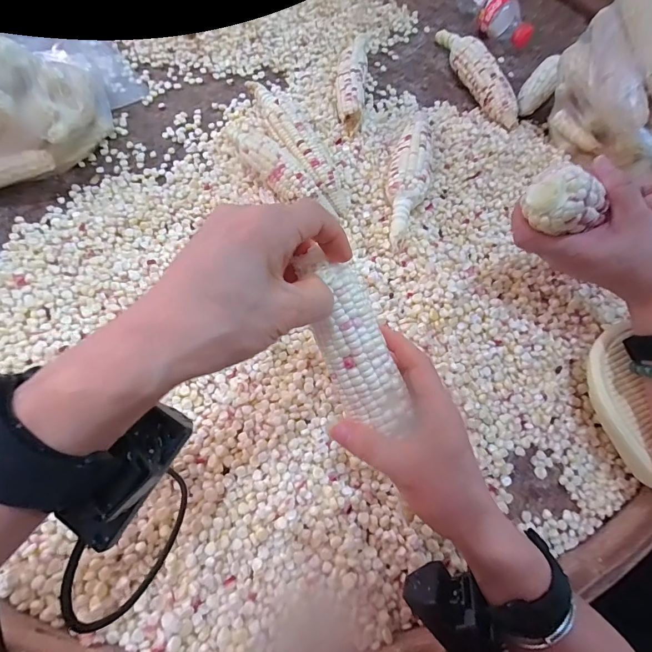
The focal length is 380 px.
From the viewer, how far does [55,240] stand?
44.4 centimetres

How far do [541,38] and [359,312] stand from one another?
0.798 m

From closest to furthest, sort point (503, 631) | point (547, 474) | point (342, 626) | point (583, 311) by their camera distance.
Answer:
1. point (503, 631)
2. point (342, 626)
3. point (547, 474)
4. point (583, 311)

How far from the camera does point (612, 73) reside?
0.425 m

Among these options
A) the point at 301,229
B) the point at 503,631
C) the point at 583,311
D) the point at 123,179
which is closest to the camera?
the point at 301,229

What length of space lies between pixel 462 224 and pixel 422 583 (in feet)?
1.284

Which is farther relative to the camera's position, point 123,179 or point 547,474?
point 123,179

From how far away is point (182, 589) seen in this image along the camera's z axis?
0.307m

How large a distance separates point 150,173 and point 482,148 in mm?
450

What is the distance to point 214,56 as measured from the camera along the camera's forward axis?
0.595 m

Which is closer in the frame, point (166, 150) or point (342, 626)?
point (342, 626)

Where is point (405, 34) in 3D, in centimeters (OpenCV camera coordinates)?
(13.9, -51.1, 66.3)

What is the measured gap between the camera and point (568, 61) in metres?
0.495

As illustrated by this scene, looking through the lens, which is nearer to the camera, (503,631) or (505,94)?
(503,631)

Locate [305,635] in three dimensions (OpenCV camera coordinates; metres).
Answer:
(-0.016, 0.243, 0.298)

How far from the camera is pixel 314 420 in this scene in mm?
364

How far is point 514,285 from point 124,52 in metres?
0.681

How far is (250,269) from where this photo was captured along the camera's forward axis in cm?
15.7

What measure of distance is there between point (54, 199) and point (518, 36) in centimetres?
76.8

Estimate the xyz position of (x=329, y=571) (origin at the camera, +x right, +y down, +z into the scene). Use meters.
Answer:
(0.003, 0.208, 0.320)

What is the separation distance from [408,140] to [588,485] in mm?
436

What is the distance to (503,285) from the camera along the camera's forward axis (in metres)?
0.444

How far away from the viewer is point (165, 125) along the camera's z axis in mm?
542
